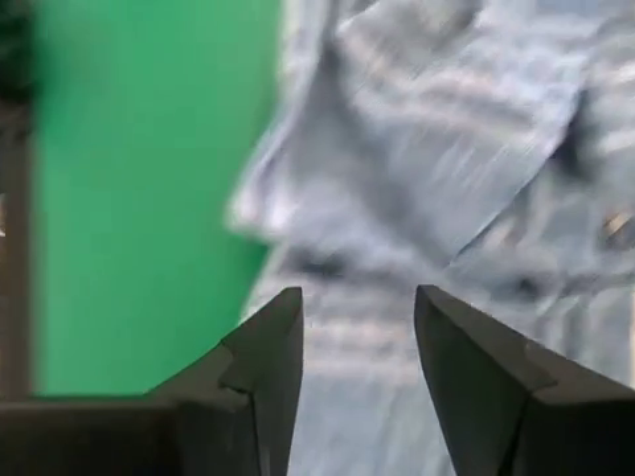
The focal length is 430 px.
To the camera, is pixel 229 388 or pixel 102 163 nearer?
pixel 229 388

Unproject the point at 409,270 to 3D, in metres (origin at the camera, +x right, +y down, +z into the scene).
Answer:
(0.047, 0.017, 0.218)

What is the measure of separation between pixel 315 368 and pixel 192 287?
82mm

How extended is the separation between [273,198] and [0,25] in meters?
0.159

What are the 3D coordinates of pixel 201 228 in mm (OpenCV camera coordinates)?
(-65, -6, 241)

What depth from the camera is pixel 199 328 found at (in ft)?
0.757

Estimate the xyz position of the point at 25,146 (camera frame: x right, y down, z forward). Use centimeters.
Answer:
(-16.0, -5.1, 23.6)

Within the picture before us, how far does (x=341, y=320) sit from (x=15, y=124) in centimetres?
20.6

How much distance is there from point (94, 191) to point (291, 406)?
200 mm

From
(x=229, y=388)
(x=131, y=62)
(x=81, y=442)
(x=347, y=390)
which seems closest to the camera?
(x=81, y=442)

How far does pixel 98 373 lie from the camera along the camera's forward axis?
220 mm

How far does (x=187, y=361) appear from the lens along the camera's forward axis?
0.744ft

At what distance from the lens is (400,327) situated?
213mm

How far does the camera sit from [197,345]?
22.9 centimetres

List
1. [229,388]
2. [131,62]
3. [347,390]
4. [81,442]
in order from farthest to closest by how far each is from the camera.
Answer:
[131,62] > [347,390] > [229,388] > [81,442]

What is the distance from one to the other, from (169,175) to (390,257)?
0.433 ft

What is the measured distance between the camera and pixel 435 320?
0.095m

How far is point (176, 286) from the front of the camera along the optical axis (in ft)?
0.765

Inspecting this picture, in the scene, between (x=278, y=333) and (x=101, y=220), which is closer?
(x=278, y=333)

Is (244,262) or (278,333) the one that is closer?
(278,333)

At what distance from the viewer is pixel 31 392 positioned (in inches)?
8.47

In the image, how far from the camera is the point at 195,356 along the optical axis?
228mm

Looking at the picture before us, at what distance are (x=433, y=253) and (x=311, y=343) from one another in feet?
0.249
